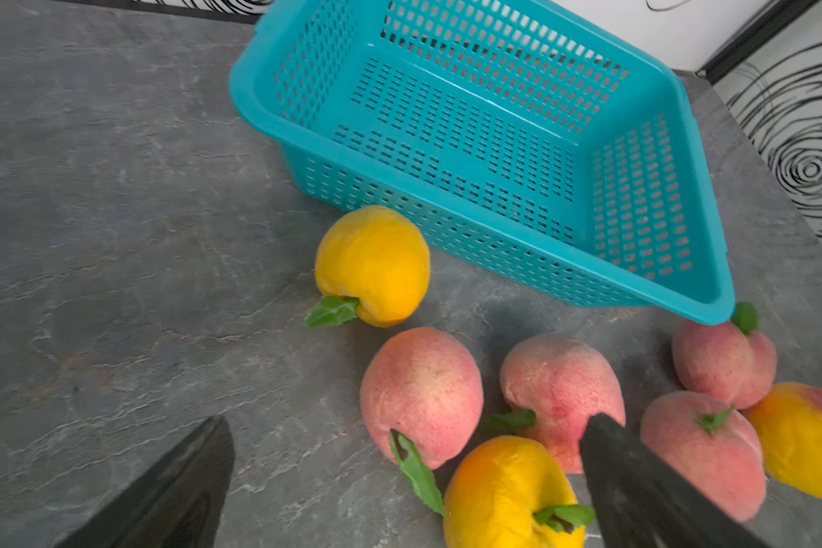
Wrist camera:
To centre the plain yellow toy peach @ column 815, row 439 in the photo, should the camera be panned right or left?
Right
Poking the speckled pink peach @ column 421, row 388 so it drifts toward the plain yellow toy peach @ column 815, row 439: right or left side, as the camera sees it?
Left
